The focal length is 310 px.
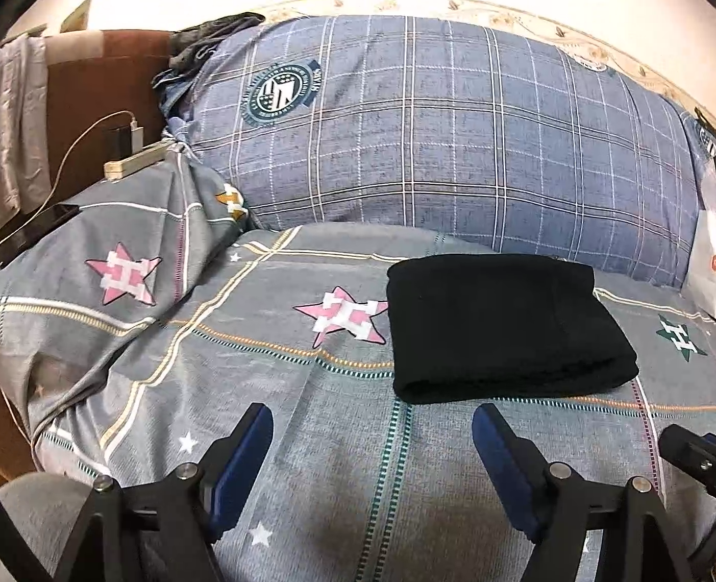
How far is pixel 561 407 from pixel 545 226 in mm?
379

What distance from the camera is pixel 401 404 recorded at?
210 millimetres

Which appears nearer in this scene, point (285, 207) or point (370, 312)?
point (370, 312)

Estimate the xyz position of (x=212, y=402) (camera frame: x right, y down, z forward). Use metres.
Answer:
(-0.115, 0.084, 0.216)

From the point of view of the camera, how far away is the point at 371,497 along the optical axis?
0.526ft

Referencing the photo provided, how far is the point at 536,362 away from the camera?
0.612 ft

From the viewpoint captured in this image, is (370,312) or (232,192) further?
(232,192)

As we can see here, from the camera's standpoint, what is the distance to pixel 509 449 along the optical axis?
0.254 ft

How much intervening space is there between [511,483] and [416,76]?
0.580m

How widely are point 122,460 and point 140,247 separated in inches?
10.86

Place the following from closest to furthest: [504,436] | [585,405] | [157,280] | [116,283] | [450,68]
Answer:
[504,436] → [585,405] → [116,283] → [157,280] → [450,68]

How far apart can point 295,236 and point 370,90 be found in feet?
0.956

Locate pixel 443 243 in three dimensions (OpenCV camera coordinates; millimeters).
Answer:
(132, -76, 474)

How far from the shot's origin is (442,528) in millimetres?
142

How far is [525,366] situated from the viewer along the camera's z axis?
0.187 m

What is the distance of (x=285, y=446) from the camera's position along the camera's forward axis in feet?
0.617

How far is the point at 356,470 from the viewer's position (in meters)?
0.174

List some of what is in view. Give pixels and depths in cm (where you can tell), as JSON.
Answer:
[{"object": "phone", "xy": [30, 235]}, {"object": "grey star-patterned bed cover", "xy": [321, 464], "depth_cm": 17.8}, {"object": "large blue plaid pillow", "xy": [449, 138], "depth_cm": 46.5}, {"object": "black pants", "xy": [505, 326], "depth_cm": 21.1}, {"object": "cable", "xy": [133, 123]}]
